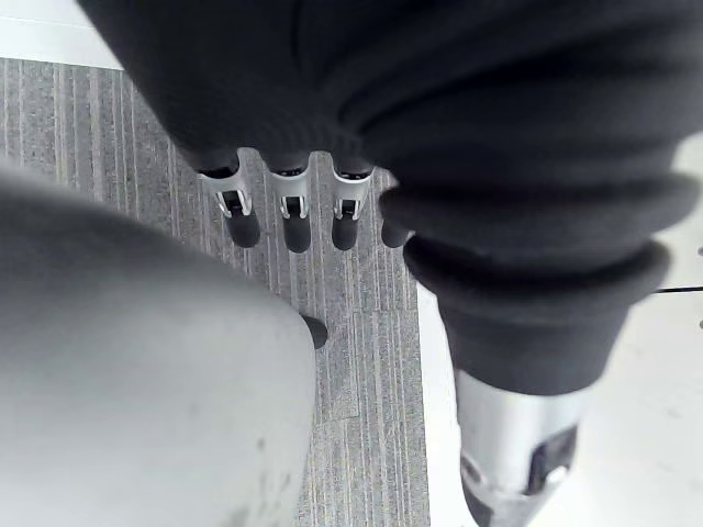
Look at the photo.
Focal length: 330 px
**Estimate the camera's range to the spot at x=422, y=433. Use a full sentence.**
The spot at x=422, y=433 is at a depth of 61.5 cm.

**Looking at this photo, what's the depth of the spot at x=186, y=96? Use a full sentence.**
The camera sees the spot at x=186, y=96 at a depth of 6.9 cm.

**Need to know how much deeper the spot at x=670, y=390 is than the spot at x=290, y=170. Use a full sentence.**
The additional distance from the camera to the spot at x=670, y=390, beyond the spot at x=290, y=170, is 15.5 cm.

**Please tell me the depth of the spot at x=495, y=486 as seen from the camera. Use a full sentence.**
Relative to the camera, the spot at x=495, y=486 sits at a depth of 6.6 cm.

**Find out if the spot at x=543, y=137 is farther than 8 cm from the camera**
No

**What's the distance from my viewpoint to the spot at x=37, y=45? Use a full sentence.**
The range from the camera to the spot at x=37, y=45 is 44.9 cm.

